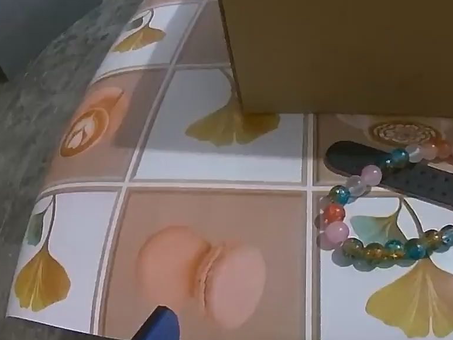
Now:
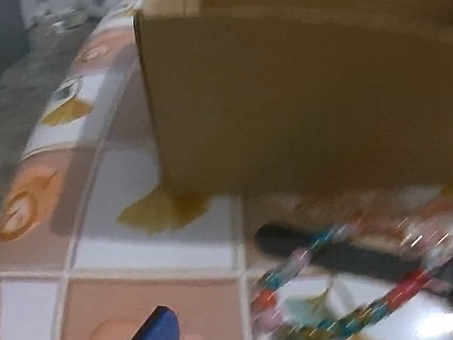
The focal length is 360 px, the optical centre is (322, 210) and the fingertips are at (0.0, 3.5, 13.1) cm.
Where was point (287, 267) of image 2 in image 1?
[357, 184]
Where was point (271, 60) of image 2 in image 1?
out of view
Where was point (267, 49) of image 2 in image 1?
out of view
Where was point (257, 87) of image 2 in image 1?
out of view
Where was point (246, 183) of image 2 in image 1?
[319, 101]
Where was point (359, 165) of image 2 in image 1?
[437, 87]
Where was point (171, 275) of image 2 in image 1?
[235, 185]
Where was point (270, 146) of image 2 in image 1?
[346, 59]
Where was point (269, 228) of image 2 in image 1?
[341, 145]
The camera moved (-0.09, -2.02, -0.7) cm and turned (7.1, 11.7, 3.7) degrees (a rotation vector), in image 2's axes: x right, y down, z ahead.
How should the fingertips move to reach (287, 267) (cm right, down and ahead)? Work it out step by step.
In image 1: (357, 184)
Lens distortion: small
With the camera's turn undone = (357, 184) rotated by (-7.1, -11.7, -3.7) degrees = (283, 229)
Parallax in y = 229 − 267 = -38 px
Pixels from centre = 229 − 210 = 19 px
Depth = (focal length × move down − pixels from centre × move ahead) / parallax = (360 × (-2.02) − 19 × (-0.7)) / (-38) = (-727.2 − (-13.3)) / (-38) = -713.9 / (-38) = 18.8 cm
Right of the camera = (x − centre x) × depth / focal length = (287 − 322) × 18.8 / 360 = -1.8 cm
Down from the camera = (y − centre y) × depth / focal length = (267 − 210) × 18.8 / 360 = 3.0 cm
Offset = (right, down, depth) − fingertips = (-1.8, 3.0, 18.8) − (0.0, 3.5, 13.1) = (-1.8, -0.5, 5.7) cm
If I closed now, would that point be between the fingertips? no
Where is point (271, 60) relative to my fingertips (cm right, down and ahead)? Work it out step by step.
In image 1: out of view, so can't triangulate
Depth ≈ 13.7 cm
Right of the camera ≈ -2.1 cm
Down from the camera ≈ -6.1 cm
Offset = (right, down, depth) − fingertips = (-2.1, -6.1, 13.7) − (0.0, 3.5, 13.1) = (-2.1, -9.6, 0.6) cm
If I closed now, would that point be between the fingertips? no
